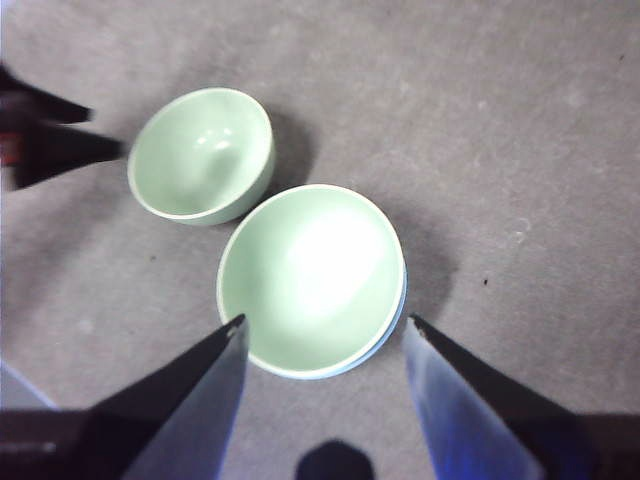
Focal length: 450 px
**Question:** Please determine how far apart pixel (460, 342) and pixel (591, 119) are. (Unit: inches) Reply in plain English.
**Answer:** A straight line from pixel (460, 342) to pixel (591, 119) would be 8.7 in long.

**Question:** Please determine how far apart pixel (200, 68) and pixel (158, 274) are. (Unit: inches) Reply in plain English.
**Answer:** A straight line from pixel (200, 68) to pixel (158, 274) would be 10.1 in long.

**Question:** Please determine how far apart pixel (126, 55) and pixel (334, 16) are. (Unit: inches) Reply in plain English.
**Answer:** A straight line from pixel (126, 55) to pixel (334, 16) would be 10.7 in long.

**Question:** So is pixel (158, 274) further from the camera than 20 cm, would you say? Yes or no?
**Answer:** yes

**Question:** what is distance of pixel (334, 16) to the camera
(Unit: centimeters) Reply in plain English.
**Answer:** Measured from the camera, pixel (334, 16) is 51.3 cm away.

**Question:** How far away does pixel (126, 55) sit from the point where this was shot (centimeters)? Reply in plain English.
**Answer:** Looking through the camera, pixel (126, 55) is about 57.7 cm away.

